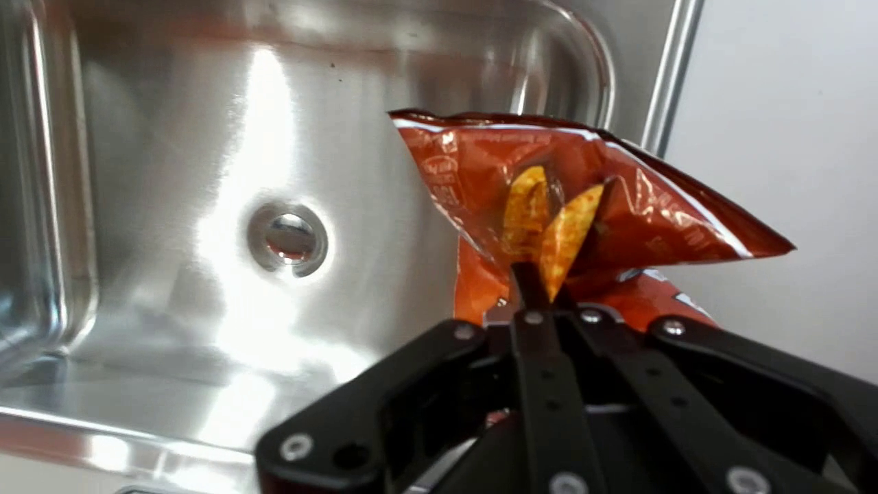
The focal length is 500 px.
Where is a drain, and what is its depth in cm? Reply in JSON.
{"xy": [285, 230], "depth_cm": 34.5}
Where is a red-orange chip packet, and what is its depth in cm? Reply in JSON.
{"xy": [556, 197], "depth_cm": 15.3}
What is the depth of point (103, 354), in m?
0.363
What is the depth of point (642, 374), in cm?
9.7
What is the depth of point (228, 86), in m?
0.322
